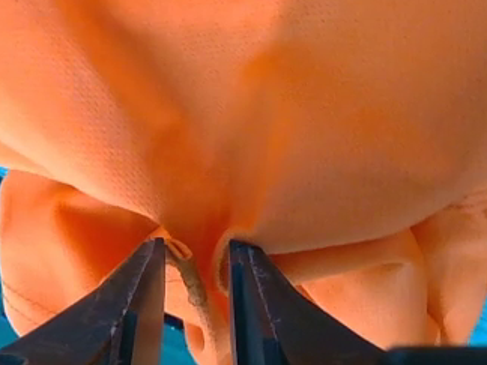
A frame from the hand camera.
The orange t-shirt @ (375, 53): nearer than 1 inch to the end effector's fingertips? Return a boolean. false
